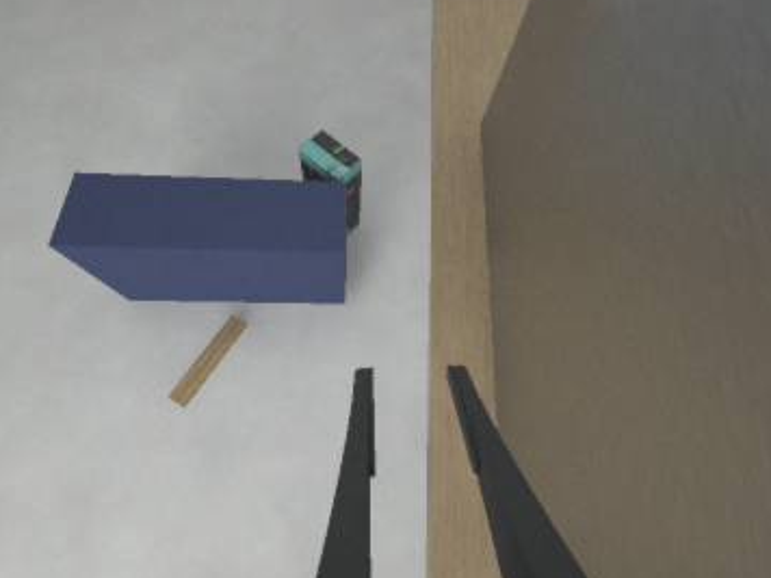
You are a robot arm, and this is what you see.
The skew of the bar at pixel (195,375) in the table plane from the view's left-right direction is 60°.
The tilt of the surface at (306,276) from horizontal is 90°.
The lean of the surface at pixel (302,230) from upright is 90°.
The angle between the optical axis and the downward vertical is 22°.
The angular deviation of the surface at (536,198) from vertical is 0°.
